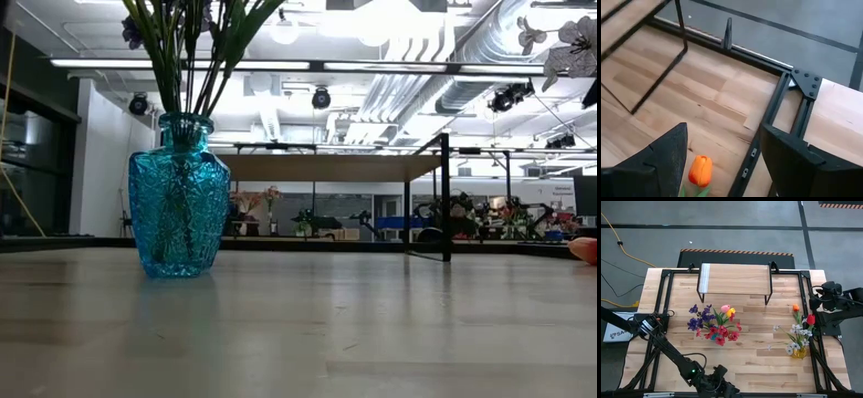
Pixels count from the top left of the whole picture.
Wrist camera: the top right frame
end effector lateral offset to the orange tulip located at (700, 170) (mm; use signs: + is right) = -25
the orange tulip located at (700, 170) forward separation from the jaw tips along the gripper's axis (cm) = 11.6
